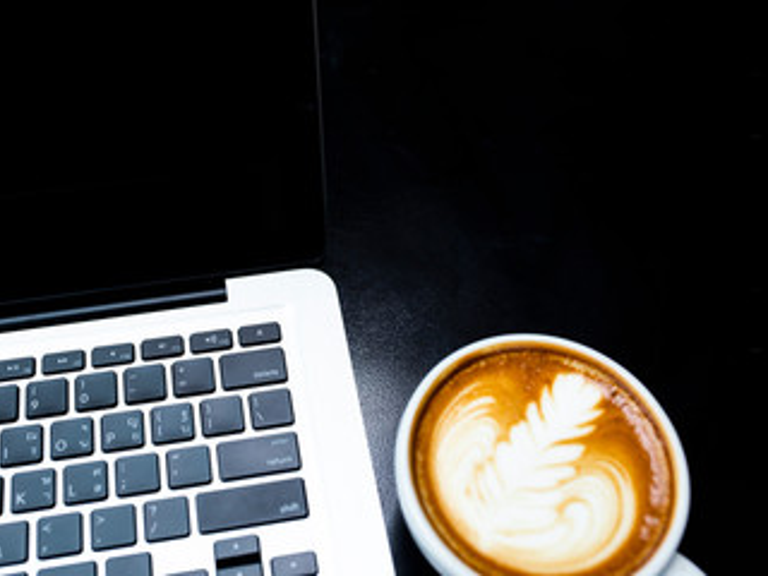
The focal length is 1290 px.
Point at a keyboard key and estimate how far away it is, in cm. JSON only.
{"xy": [250, 505], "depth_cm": 46.0}
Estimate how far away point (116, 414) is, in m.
0.472
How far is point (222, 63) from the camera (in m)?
0.427
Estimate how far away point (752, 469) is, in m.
0.506
